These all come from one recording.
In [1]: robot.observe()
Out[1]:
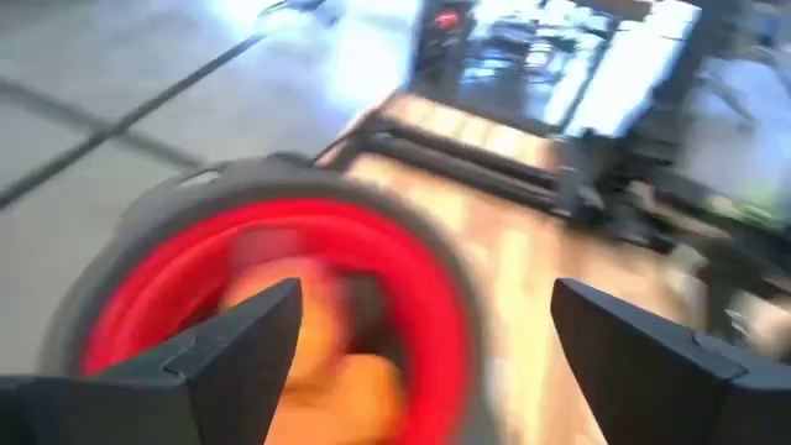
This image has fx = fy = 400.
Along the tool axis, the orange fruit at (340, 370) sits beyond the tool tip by 84mm.
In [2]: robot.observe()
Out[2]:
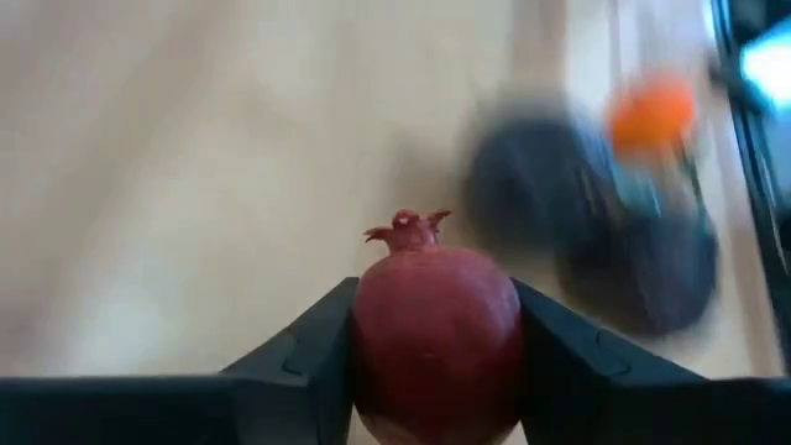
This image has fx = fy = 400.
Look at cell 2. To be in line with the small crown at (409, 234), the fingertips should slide 7mm to the left.
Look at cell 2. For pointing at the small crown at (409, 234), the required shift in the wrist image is up.
